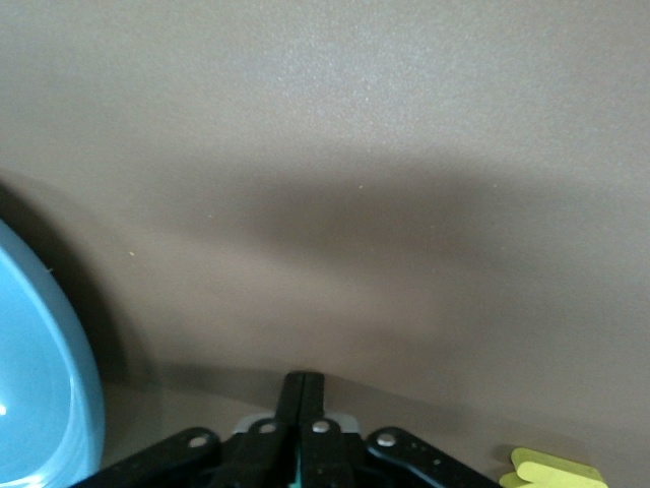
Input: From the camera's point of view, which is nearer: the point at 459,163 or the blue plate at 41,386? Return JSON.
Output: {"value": "point at 459,163"}
